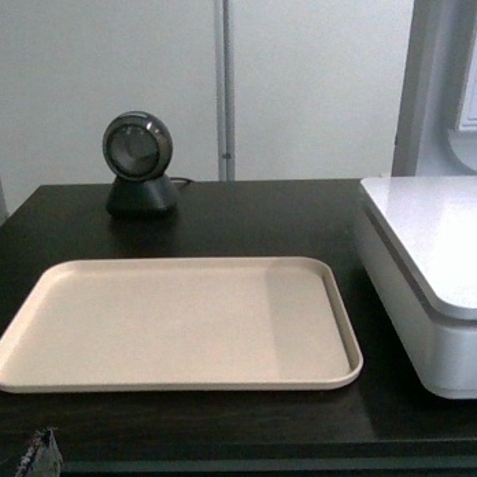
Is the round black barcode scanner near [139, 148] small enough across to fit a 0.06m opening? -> no
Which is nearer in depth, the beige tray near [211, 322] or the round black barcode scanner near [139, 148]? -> Out of the beige tray near [211, 322] and the round black barcode scanner near [139, 148], closest to the camera is the beige tray.
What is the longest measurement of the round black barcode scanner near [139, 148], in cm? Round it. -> Physically, the round black barcode scanner near [139, 148] is about 13cm in length.
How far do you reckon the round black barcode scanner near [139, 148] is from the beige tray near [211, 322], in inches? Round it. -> The real-world distance between the round black barcode scanner near [139, 148] and the beige tray near [211, 322] is approximately 13in.
